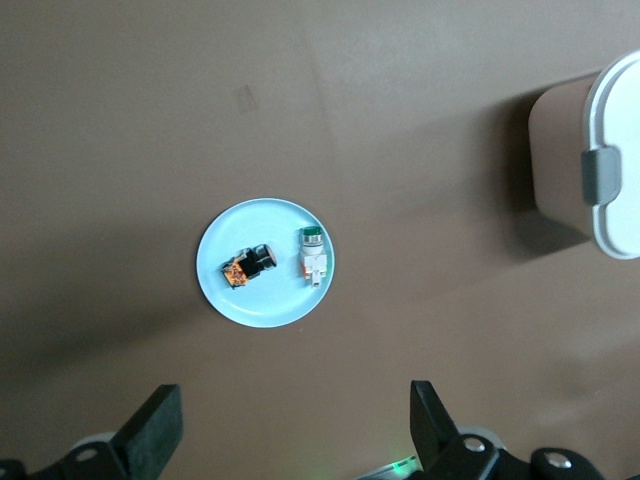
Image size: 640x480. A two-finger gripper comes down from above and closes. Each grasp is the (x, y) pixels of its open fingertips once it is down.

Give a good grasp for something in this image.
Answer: [[238, 245], [260, 279]]

